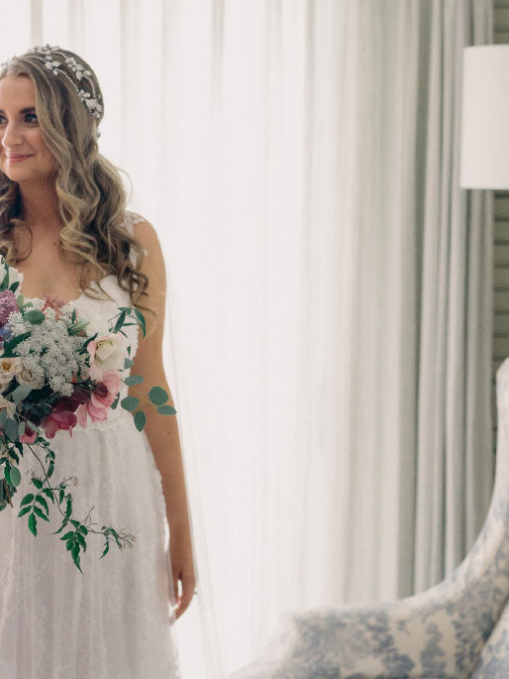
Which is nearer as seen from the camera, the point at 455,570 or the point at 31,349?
the point at 31,349

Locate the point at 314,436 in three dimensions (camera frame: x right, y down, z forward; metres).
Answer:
(0.16, 0.25, 3.52)

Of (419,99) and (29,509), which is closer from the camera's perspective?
(29,509)

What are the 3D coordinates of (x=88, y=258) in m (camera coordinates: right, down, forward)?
(-0.30, -0.15, 2.44)

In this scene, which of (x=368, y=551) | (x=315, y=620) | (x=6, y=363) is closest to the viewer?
(x=6, y=363)

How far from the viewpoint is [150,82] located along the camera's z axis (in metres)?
3.48

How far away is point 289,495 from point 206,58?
1.15m

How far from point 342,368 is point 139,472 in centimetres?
113

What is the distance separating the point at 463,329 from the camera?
11.5 feet

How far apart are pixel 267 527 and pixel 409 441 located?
43cm

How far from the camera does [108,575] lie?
7.90ft

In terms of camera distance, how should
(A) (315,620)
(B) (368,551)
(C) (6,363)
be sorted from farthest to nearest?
(B) (368,551) → (A) (315,620) → (C) (6,363)

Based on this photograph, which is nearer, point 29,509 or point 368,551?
point 29,509

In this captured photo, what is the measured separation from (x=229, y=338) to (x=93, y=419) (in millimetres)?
1295

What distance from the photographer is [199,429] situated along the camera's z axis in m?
3.13

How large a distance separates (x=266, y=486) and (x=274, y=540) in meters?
0.15

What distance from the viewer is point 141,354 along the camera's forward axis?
8.19ft

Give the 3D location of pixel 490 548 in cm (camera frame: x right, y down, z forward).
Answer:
(54, 48, 310)

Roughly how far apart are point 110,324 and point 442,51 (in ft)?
4.83

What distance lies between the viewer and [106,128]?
3.45 metres

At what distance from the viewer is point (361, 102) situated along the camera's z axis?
3481 millimetres

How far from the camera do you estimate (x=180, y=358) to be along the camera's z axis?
8.74 feet

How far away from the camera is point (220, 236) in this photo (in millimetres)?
3472
